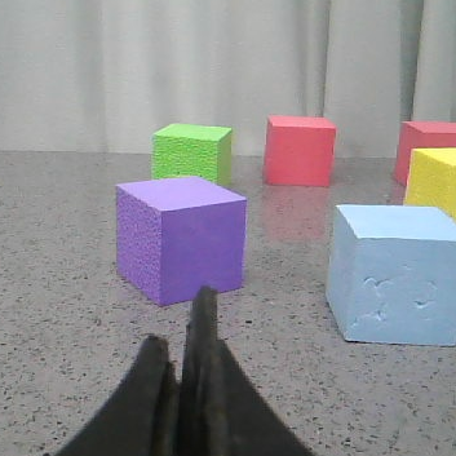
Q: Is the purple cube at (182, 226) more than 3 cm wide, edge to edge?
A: yep
